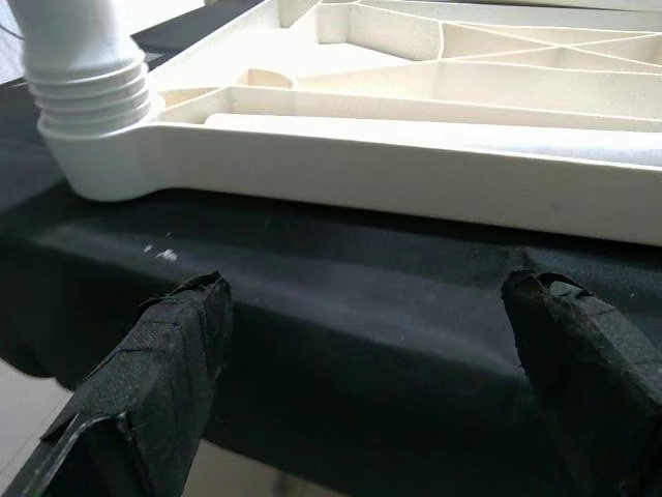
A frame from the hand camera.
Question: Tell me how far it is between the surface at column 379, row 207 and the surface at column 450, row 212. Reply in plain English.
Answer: Best guess: 31 millimeters.

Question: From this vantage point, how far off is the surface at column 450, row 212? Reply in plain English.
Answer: I'd say 176 millimeters.

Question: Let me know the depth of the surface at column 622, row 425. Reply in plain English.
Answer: It's 63 millimeters away.

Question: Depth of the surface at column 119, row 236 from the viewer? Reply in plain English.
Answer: 181 millimeters from the camera.

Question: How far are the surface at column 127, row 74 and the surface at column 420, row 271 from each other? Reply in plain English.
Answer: 149 millimeters

